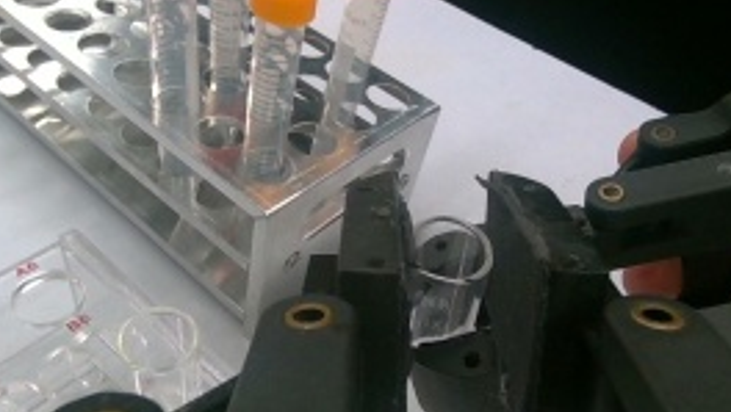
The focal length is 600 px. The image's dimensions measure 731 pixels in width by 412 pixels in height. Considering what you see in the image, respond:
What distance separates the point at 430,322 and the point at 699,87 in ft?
3.218

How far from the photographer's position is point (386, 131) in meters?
0.235

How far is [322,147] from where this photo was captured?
8.66 inches

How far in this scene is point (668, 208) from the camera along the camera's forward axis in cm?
12.0

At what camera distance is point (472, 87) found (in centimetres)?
41.6

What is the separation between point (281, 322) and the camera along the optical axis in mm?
72

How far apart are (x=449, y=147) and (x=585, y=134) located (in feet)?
0.345

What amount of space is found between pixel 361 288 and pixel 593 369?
3.3cm

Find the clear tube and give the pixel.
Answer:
[447, 280]

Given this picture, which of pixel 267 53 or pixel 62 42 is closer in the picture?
pixel 267 53

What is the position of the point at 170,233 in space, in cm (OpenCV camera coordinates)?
(-8.2, 1.2, 25.6)

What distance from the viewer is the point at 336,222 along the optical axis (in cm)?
23.8

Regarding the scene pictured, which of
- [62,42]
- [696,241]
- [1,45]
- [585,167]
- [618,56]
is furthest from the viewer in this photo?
[618,56]

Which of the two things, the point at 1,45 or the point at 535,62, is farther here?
the point at 535,62

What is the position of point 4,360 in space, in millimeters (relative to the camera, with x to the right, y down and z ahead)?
(-86, 37, 145)

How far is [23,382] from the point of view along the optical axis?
143 mm

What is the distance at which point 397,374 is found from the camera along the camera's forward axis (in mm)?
82
